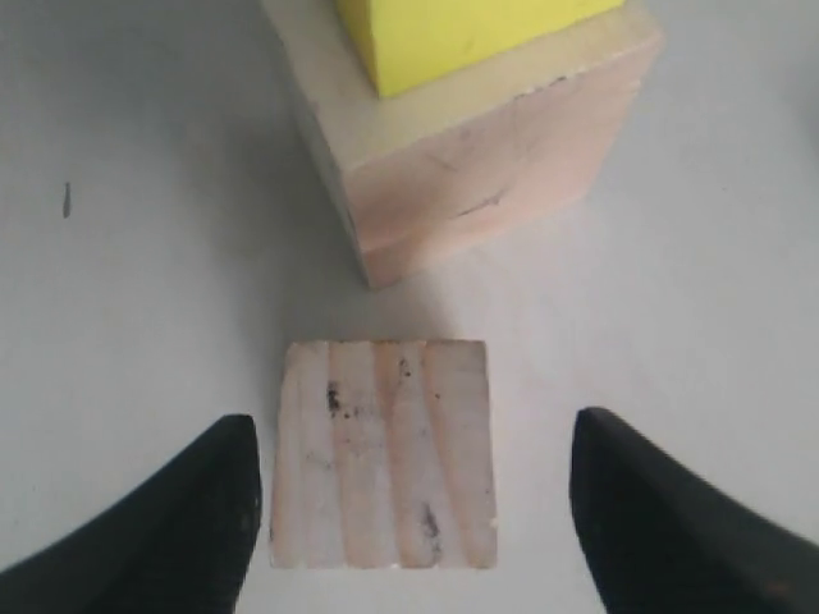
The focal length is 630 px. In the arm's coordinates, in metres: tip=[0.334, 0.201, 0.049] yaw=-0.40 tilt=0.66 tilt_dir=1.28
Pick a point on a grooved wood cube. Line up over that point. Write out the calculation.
Grooved wood cube: at (385, 453)
Where the gripper would land: (420, 462)
Error right in the image ≈ -0.007 m
Error up in the image ≈ 0.002 m
Image right, in the arm's axes = (cos(yaw), sin(yaw)) = (cos(-0.40), sin(-0.40)) = (0.921, -0.389)
Image up, in the arm's axes = (-sin(yaw), cos(yaw)) = (0.389, 0.921)
Move = error right · image right + error up · image up = -0.007 · (0.921, -0.389) + 0.002 · (0.389, 0.921) = (-0.006, 0.005) m
Goal = tip + move = (0.334, 0.201) + (-0.006, 0.005) = (0.328, 0.206) m
Distance to move = √((-0.006)² + 0.005²) = 0.008 m
Lined up before moving (within 0.02 m)? 0.008 < 0.02, so yes
